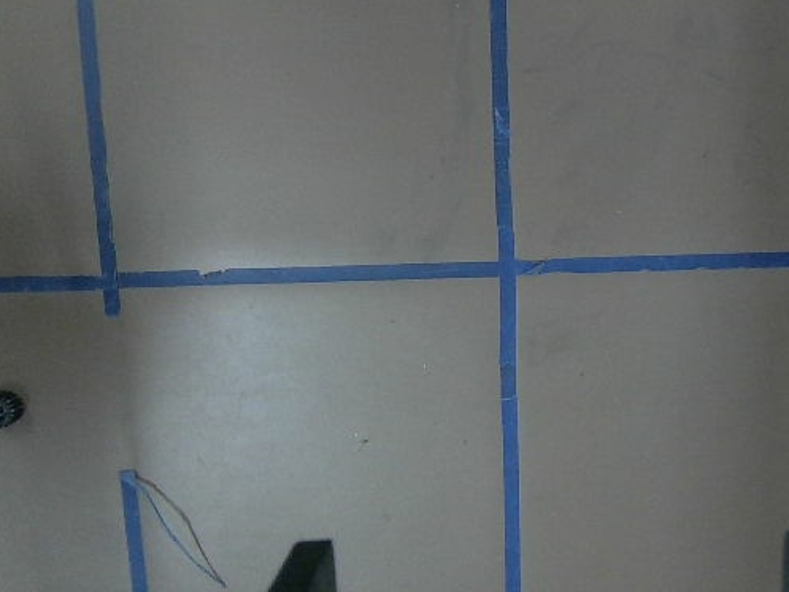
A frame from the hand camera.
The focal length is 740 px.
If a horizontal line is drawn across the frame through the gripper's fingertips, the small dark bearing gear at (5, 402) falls above it.
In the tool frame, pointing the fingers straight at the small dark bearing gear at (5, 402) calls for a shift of 32.4cm left and 4.8cm down.
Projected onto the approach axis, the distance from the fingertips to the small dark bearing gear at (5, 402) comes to 29.7cm.
